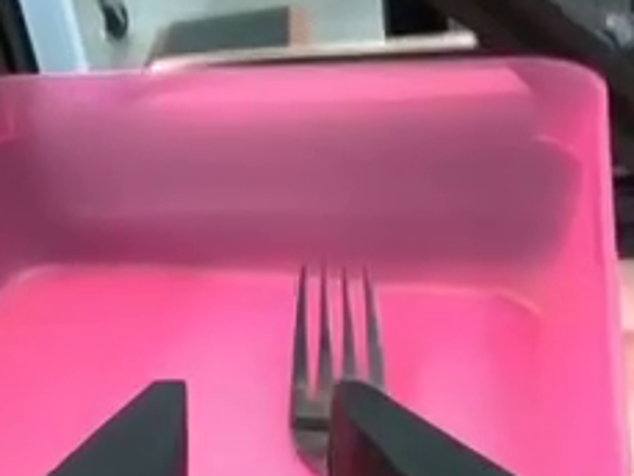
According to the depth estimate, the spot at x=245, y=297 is 27.8 cm from the camera.
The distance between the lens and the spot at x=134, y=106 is 26.9 cm.
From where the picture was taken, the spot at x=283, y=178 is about 27.7 cm away.
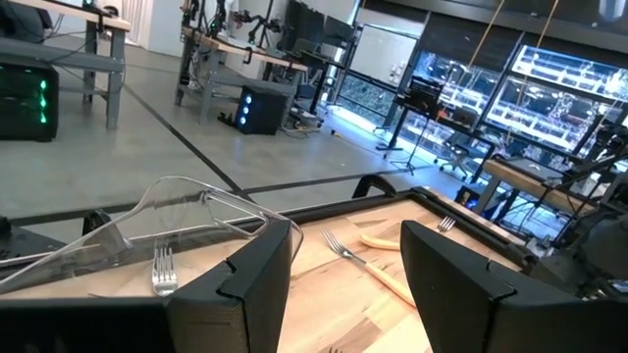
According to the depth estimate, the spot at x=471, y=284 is 6.6 cm from the camera.
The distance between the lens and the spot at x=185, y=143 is 256.5 cm.
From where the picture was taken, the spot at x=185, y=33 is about 315.2 cm away.
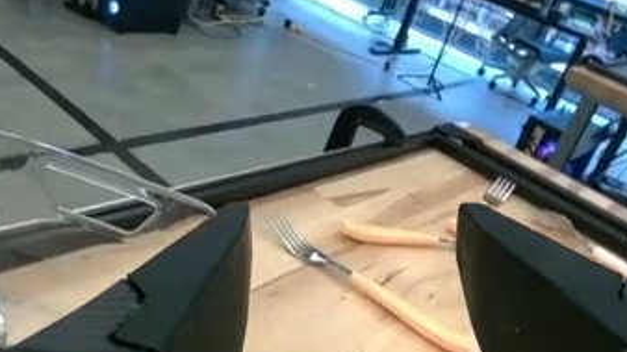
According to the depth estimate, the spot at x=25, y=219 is 37.5 cm from the camera.
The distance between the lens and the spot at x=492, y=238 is 9.2 cm.
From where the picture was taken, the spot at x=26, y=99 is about 235.0 cm away.
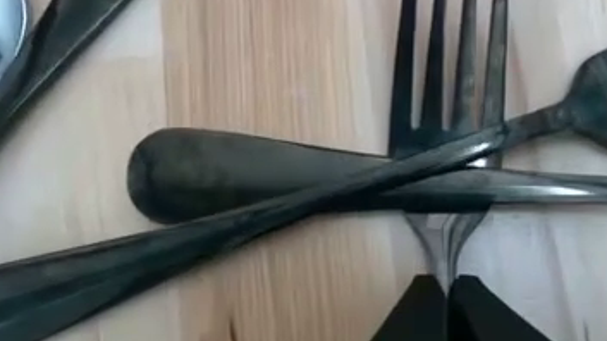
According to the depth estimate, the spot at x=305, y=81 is 12.2 cm from the camera.
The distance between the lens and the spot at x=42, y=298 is 11.2 cm.
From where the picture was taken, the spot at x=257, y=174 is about 11.4 cm away.
